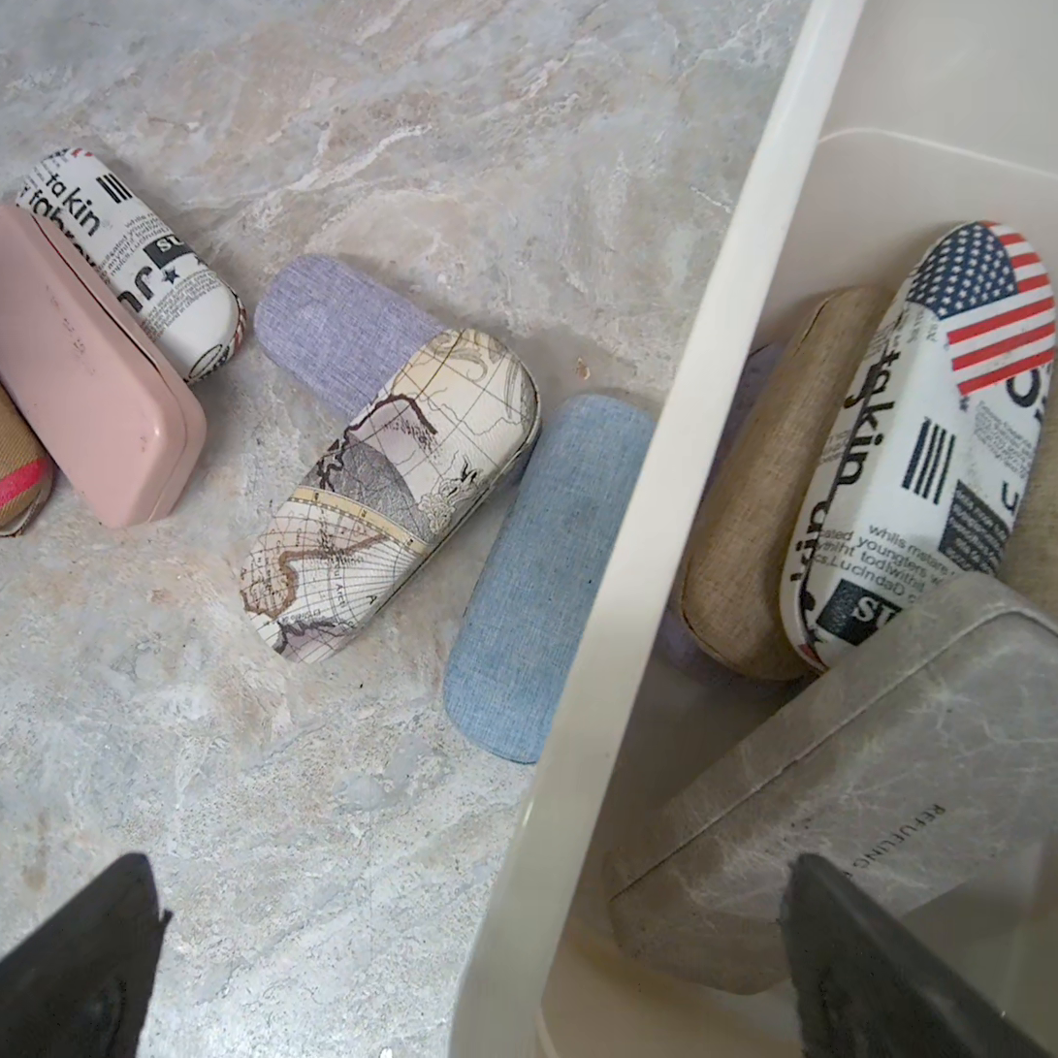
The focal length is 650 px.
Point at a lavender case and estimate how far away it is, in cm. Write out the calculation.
Position in the image: (336, 318)
Edge pixels: (300, 380), (377, 283)
Size in pixels = sqrt((377 - 300)**2 + (380 - 283)**2) = 124 px
Actual size ~ 5.9 cm
Distance from the camera = focal length * actual size / size in pixels = 650 * 5.9 / 124 = 30.9 cm
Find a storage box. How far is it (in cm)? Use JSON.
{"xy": [666, 459], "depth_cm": 14.1}
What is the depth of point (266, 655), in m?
0.311
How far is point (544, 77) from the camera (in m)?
0.409
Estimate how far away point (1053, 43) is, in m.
0.191
